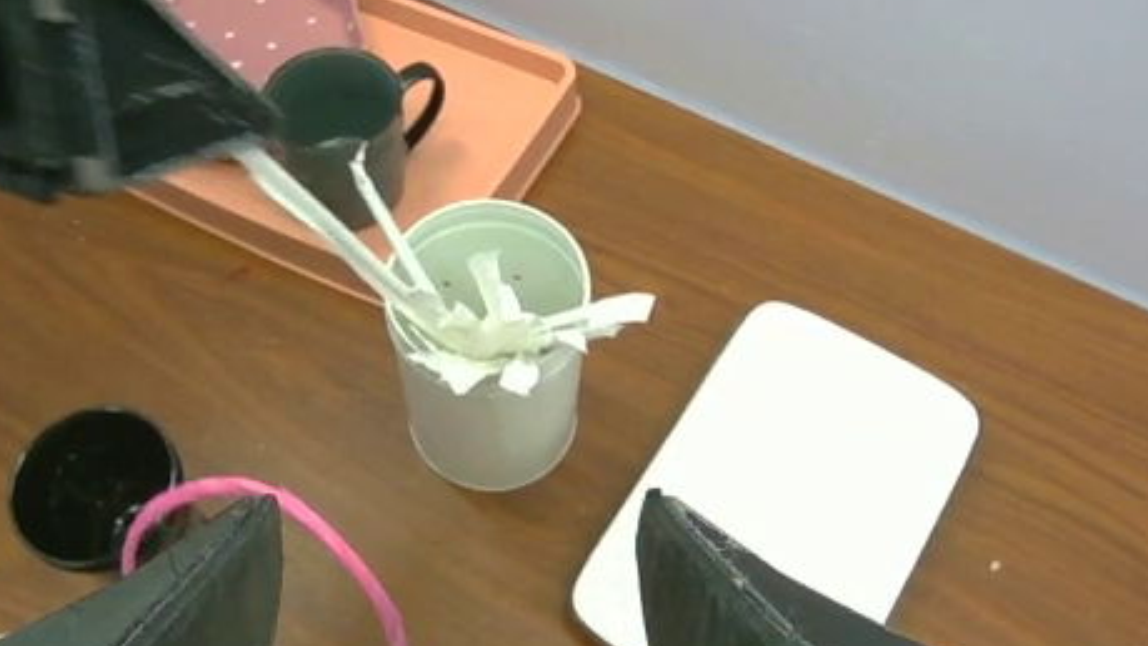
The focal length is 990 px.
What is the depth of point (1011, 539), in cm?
58.2
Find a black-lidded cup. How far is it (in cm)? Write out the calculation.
Location: (91, 469)
Opposite edges: (37, 554), (140, 415)
Span in pixels = √((140 - 37)² + (554 - 415)²) = 173 px
Actual span ≈ 8.9 cm
Distance from the camera = focal length · actual span / span in pixels = 990 · 8.9 / 173 = 50.9 cm
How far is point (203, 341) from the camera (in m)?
0.668
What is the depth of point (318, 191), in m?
0.637
